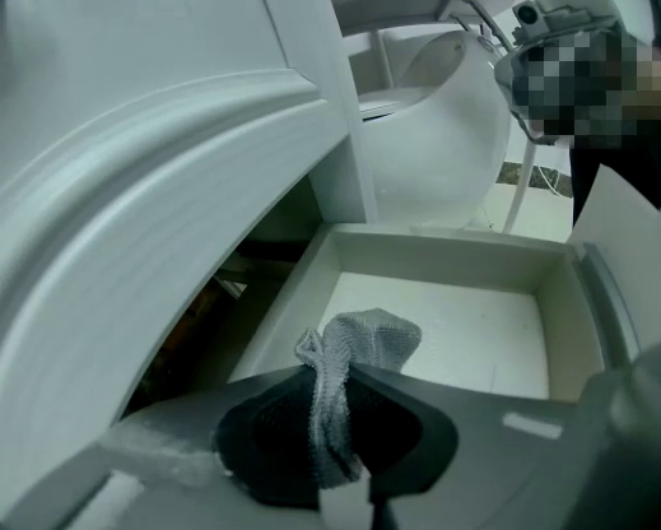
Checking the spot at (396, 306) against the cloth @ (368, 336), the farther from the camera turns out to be the spot at (396, 306).
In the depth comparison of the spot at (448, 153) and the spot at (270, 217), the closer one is the spot at (270, 217).
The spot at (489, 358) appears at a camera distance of 12.1 centimetres.
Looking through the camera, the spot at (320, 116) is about 8.7 centimetres away.
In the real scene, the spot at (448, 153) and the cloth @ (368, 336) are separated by 50.1 centimetres, point to point.
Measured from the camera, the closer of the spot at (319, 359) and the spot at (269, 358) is the spot at (319, 359).
